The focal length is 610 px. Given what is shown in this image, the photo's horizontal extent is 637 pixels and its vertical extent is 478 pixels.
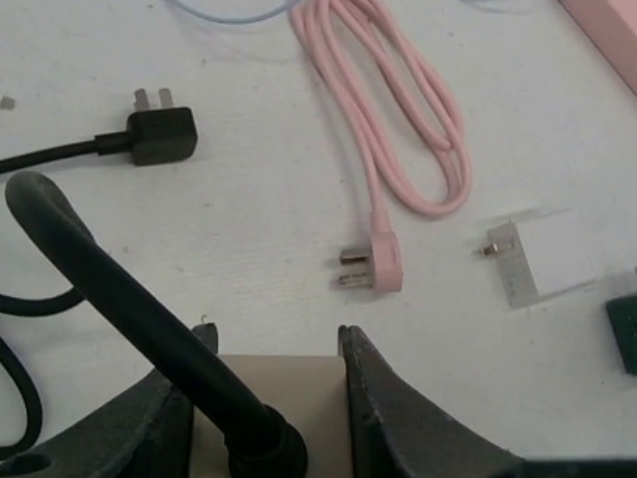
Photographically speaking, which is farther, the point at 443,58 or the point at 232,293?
the point at 443,58

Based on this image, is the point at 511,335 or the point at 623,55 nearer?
the point at 511,335

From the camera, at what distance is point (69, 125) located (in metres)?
0.33

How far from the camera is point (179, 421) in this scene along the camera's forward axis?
9.9 centimetres

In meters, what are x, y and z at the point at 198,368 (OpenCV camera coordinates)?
(-0.018, 0.020, 0.092)

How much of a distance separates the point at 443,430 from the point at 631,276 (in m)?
0.44

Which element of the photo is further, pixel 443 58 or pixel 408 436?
pixel 443 58

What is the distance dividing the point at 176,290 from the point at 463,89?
0.26m

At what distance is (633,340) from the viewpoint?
1.408ft

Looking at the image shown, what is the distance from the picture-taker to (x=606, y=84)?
511 millimetres

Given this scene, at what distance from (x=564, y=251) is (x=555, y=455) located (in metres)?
0.13

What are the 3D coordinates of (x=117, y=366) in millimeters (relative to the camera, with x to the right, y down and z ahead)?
(-102, 64, 306)

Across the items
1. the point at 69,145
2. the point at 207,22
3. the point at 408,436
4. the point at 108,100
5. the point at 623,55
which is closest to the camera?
the point at 408,436

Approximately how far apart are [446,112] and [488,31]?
0.350 ft

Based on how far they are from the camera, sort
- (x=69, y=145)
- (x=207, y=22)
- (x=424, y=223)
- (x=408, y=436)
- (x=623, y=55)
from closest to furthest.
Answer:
1. (x=408, y=436)
2. (x=69, y=145)
3. (x=207, y=22)
4. (x=424, y=223)
5. (x=623, y=55)

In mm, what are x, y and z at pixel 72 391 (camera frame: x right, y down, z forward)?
(-120, 74, 295)

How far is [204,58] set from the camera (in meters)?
0.37

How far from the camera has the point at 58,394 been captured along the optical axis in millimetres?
293

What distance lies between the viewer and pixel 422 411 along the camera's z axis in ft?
0.31

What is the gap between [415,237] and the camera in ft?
1.30

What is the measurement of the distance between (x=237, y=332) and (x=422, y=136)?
0.19 m

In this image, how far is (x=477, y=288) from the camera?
406mm

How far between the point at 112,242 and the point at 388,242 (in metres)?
0.15
